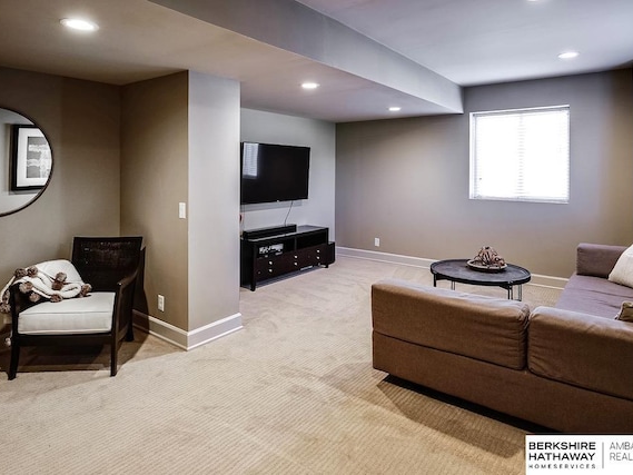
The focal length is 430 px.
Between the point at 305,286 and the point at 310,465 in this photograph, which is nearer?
the point at 310,465

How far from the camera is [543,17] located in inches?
125

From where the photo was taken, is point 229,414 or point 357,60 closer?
point 229,414

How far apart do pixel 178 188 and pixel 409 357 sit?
7.13 ft

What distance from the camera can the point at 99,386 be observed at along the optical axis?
2.84m

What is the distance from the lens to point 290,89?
4.14 m

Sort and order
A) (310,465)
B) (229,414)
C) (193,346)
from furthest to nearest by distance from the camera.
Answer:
(193,346) > (229,414) > (310,465)

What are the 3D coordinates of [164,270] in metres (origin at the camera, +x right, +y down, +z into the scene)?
(-1.28, 0.28, 3.63)

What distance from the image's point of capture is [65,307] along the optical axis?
9.86 feet

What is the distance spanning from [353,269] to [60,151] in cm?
401

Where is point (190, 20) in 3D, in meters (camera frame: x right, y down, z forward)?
(-0.67, -1.15, 2.29)

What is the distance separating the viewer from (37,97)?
11.3 ft

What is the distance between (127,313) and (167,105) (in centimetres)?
168

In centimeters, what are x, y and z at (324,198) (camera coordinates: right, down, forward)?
(13, -65, 724)

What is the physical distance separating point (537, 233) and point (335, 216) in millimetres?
3251

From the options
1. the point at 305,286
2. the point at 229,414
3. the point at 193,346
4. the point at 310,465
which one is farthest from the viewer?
the point at 305,286

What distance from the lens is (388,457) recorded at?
210cm

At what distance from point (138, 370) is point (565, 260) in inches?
193

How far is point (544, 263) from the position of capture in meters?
5.42

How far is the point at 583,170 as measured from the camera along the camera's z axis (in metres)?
5.04

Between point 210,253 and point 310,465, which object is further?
point 210,253

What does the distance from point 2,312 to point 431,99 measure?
445 centimetres

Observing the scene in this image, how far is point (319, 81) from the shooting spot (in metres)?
3.79
